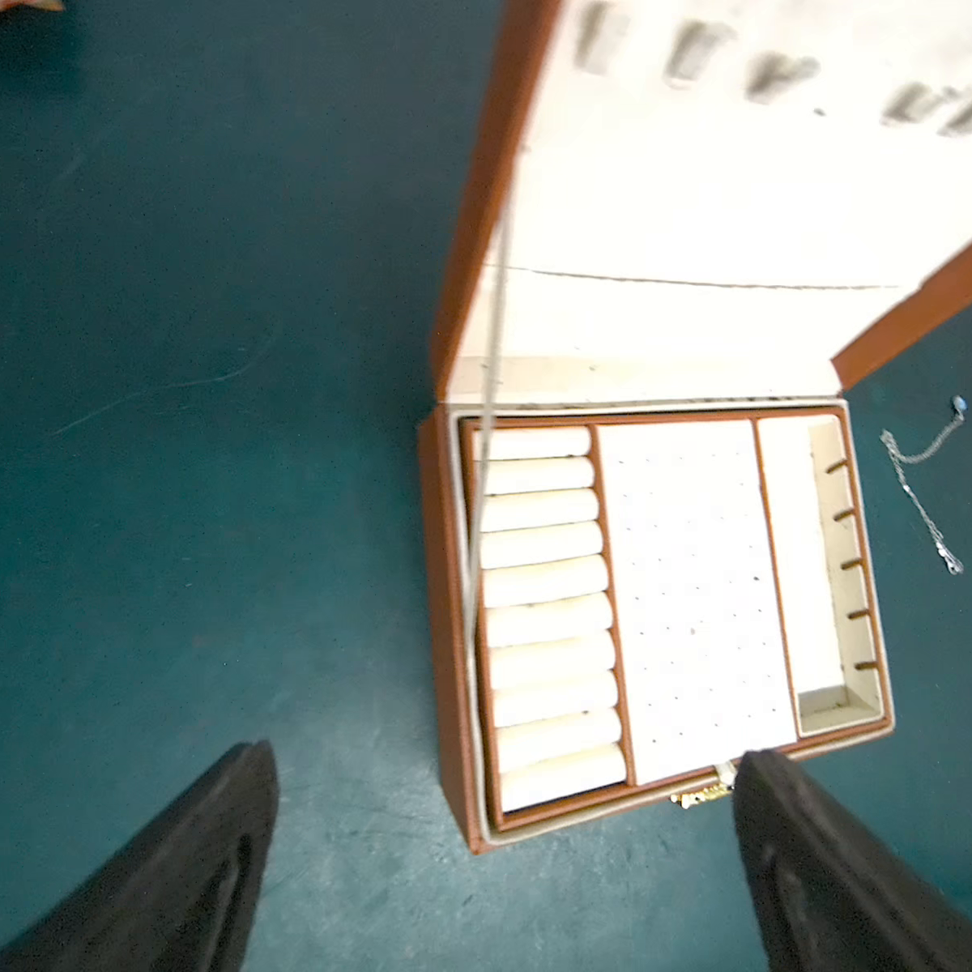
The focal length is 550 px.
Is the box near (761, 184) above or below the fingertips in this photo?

The box near (761, 184) appears above the fingertips in the photo.

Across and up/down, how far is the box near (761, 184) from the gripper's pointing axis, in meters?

To line the gripper up with the box near (761, 184) in its own frame, it should move 0.086 m to the right and 0.086 m up.

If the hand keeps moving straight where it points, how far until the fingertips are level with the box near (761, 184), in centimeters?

Measured along the approach axis, the fingertips are short of the box near (761, 184) by 14.1 cm.

